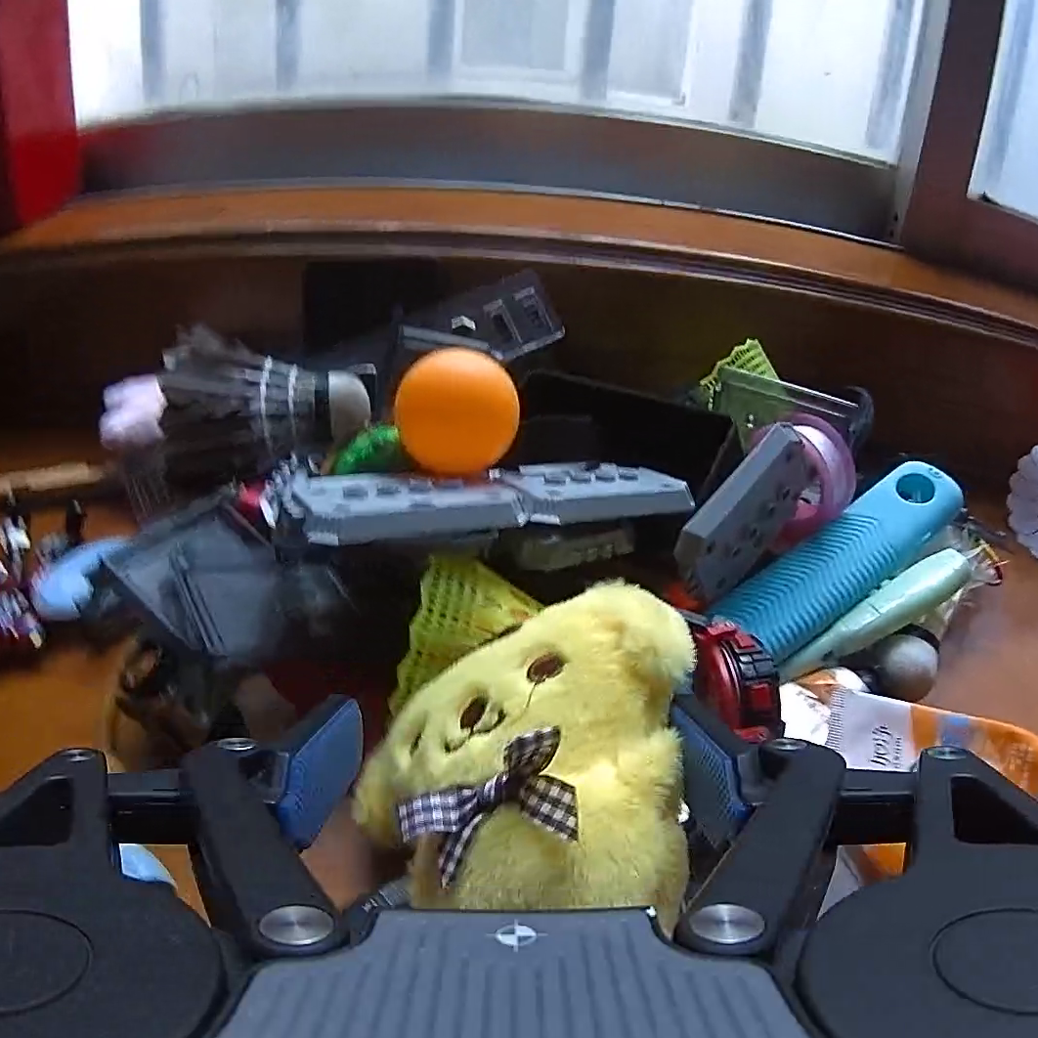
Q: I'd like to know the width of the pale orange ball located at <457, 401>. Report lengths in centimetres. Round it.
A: ~4 cm
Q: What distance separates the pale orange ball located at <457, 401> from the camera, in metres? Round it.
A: ~0.23 m
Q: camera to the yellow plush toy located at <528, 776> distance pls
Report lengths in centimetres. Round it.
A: ~13 cm
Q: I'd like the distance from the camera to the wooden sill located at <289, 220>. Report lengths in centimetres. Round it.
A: ~33 cm
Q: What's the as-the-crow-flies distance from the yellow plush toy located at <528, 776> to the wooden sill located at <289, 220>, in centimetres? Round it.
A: ~31 cm
